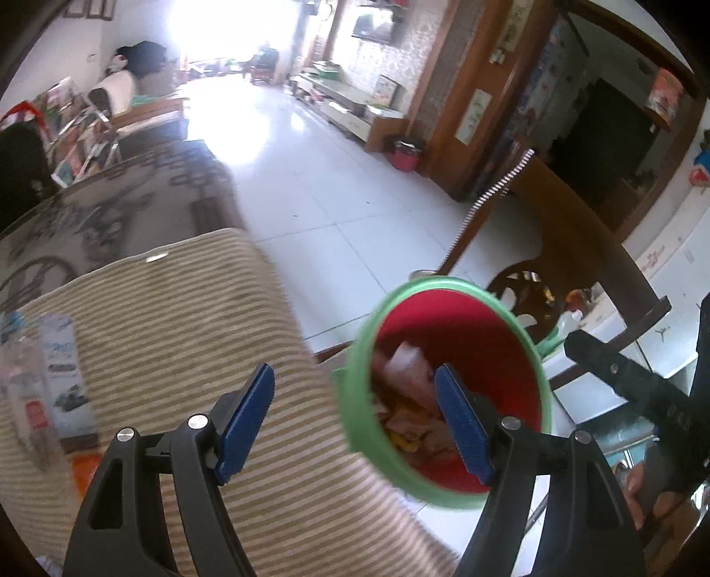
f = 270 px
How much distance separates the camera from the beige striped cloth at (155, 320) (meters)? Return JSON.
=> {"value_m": 0.25}
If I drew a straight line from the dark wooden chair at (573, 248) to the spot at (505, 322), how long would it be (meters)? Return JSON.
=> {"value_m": 0.23}
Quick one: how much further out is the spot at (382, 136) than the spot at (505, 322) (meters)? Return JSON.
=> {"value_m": 1.81}
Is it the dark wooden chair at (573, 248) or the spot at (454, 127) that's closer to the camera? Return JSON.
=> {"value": "dark wooden chair at (573, 248)"}
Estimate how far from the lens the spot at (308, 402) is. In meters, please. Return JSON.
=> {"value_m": 0.24}
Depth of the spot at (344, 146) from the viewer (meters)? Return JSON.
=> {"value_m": 2.19}
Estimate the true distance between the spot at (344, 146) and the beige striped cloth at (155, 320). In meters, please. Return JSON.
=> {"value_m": 2.39}
